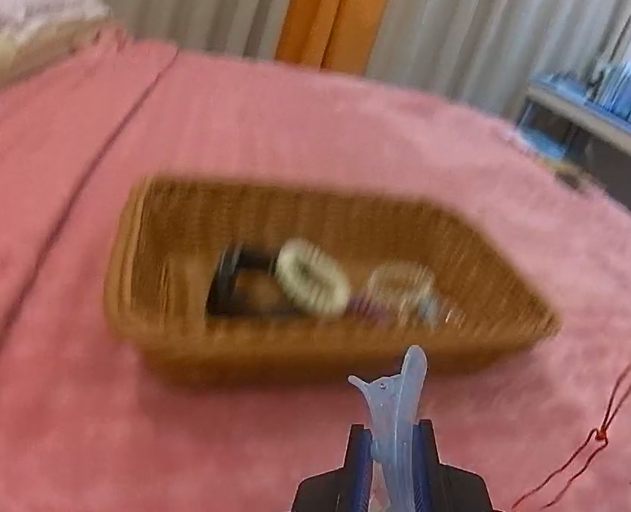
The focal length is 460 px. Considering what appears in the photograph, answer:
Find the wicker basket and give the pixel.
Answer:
(170, 346)

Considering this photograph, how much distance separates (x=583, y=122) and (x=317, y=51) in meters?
1.205

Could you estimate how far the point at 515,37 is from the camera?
1.969m

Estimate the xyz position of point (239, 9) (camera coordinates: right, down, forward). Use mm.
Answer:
(-355, -1042, 1721)

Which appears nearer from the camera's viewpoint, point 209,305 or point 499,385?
point 209,305

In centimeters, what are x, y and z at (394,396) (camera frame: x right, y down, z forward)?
(2.2, 3.9, 12.1)

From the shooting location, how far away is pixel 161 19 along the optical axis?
5.548ft

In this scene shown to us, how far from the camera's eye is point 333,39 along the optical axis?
1.885m

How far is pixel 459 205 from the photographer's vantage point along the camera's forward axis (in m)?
0.593

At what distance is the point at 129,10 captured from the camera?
1638 mm

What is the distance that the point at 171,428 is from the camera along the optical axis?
8.67 inches

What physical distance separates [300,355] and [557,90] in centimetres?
220.7

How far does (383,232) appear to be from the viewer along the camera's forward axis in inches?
15.85

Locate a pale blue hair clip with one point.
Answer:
(397, 428)

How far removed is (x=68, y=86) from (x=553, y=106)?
6.669 feet

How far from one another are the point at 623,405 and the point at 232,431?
0.309 metres

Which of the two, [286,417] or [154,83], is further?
[154,83]

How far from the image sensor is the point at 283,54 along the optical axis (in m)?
1.895

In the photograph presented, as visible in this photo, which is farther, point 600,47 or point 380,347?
point 600,47
